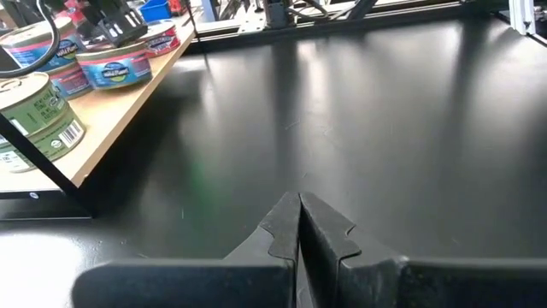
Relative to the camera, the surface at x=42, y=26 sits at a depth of 355 millimeters.
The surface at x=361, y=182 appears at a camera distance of 247 millimeters.
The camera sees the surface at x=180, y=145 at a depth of 333 millimeters.
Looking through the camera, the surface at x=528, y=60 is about 345 millimeters away.
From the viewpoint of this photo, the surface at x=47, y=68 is 342 millimeters away.
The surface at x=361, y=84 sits 367 millimeters from the camera.
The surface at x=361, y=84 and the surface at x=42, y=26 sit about 422 millimeters from each other.
